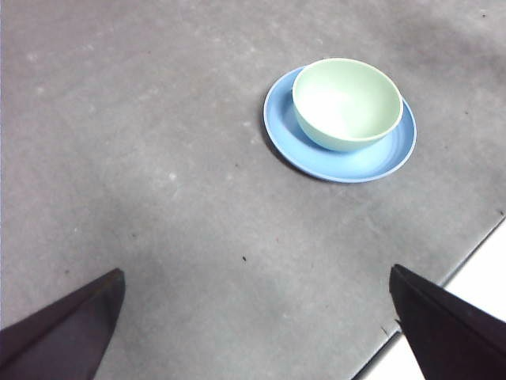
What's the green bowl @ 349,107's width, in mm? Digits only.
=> 136
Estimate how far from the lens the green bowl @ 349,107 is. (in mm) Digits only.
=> 508
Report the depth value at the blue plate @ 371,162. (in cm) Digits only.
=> 46.3
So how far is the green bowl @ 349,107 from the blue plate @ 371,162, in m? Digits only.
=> 0.096
